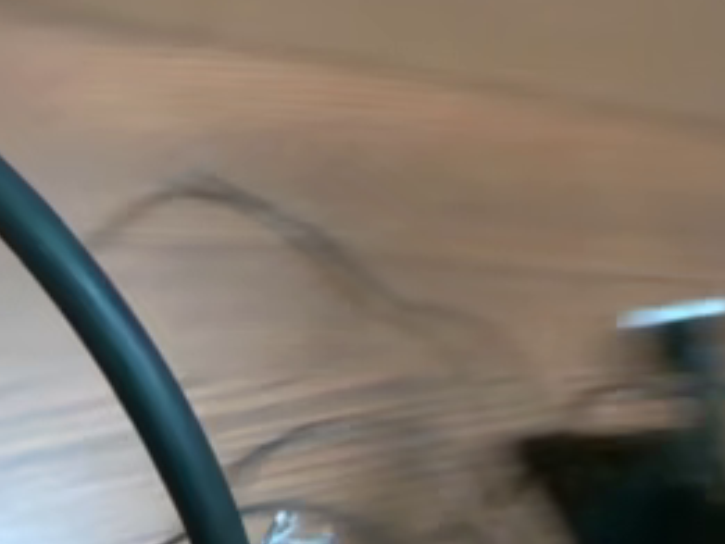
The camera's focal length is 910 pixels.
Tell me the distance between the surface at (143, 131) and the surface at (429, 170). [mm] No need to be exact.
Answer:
about 235mm
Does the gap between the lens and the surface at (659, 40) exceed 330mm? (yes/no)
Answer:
yes
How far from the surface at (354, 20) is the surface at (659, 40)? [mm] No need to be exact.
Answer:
about 277mm
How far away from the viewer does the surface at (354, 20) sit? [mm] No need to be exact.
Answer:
about 675mm
